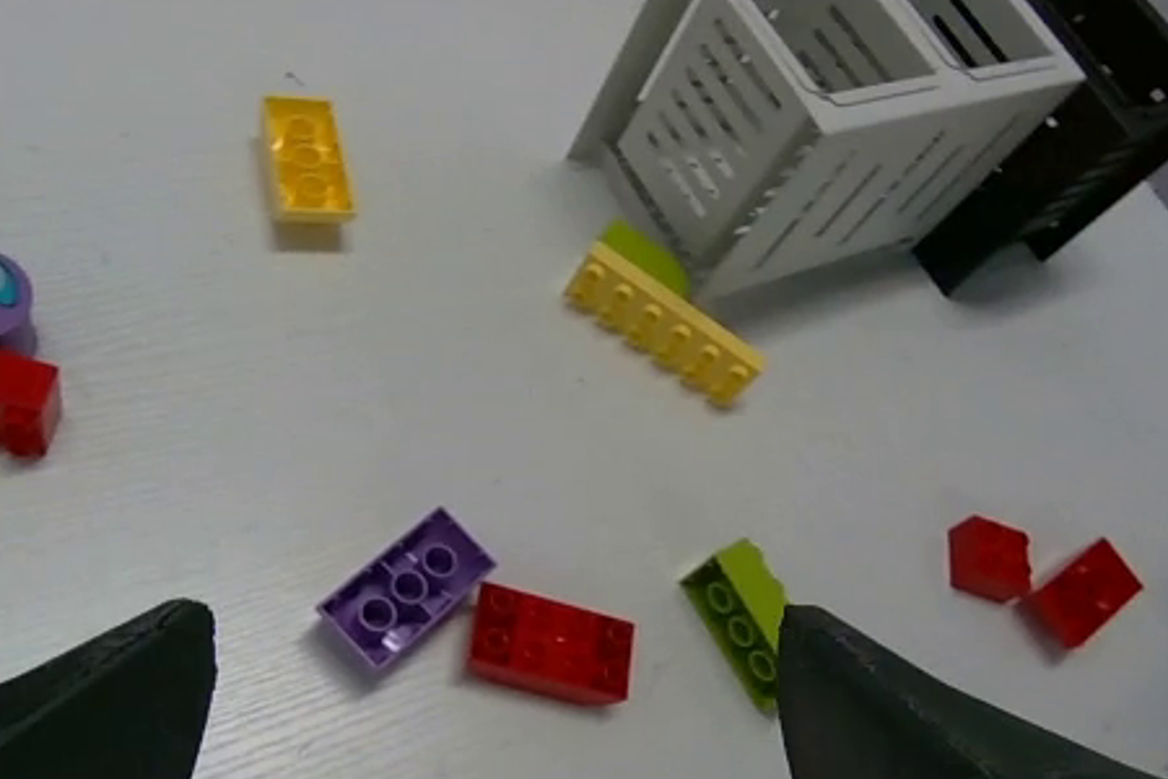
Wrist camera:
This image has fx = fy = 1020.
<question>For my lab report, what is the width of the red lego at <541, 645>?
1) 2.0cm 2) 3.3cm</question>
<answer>2</answer>
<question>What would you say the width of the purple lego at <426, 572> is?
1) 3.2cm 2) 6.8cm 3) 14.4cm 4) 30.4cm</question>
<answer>1</answer>
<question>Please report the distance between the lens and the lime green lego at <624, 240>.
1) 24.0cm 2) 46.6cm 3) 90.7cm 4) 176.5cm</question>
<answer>2</answer>
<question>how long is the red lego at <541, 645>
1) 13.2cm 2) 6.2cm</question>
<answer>2</answer>
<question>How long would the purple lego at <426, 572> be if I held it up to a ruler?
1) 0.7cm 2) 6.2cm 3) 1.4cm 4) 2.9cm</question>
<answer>2</answer>
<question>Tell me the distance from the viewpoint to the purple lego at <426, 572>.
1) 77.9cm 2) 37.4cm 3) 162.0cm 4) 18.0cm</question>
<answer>2</answer>
